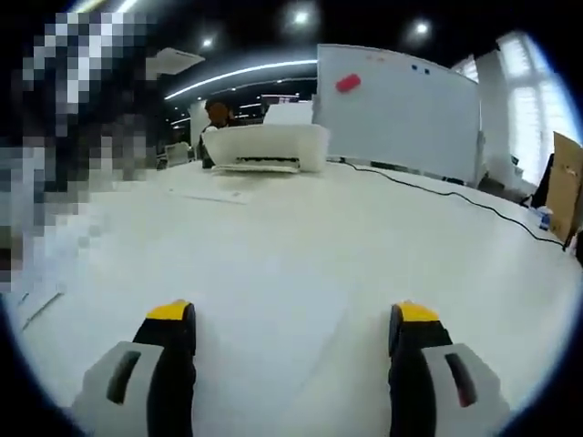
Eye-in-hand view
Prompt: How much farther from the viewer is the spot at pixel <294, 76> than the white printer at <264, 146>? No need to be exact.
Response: 132 in

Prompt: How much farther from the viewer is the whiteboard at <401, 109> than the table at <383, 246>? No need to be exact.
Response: 18 in

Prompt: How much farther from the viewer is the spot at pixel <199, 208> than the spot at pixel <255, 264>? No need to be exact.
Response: 5 in

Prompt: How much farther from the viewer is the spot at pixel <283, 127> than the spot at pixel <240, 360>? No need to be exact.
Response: 17 in

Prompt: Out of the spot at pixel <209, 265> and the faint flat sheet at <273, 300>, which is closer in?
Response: the faint flat sheet at <273, 300>

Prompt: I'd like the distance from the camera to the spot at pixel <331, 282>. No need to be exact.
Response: 6 in

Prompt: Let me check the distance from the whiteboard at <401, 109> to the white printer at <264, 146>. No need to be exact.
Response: 25 in

